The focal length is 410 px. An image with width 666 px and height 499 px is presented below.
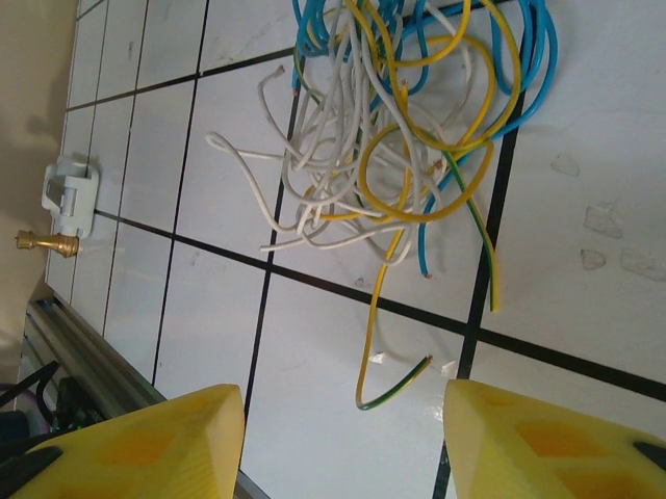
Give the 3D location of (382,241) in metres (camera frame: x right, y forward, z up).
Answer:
(0.018, 0.146, 0.004)

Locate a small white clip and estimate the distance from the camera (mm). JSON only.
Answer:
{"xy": [68, 191], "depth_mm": 346}

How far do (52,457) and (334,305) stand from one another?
108mm

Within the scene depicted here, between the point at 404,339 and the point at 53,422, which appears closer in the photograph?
the point at 404,339

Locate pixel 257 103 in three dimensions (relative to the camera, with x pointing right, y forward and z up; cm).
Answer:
(-3.8, 20.5, 7.5)

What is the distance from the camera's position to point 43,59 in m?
0.497

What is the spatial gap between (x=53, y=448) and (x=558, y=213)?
0.394 ft

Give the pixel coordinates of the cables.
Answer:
(395, 136)

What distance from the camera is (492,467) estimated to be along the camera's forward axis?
2.61 inches

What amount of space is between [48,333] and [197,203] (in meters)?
0.341

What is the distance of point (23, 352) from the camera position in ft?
1.741

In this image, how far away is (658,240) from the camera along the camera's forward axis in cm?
9.2

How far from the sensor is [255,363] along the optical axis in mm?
192

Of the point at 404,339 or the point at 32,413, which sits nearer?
the point at 404,339

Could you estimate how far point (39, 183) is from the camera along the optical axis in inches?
20.36

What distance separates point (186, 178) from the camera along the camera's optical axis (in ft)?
0.824

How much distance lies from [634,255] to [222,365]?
182mm

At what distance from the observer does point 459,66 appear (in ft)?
0.427

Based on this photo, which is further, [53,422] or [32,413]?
[32,413]
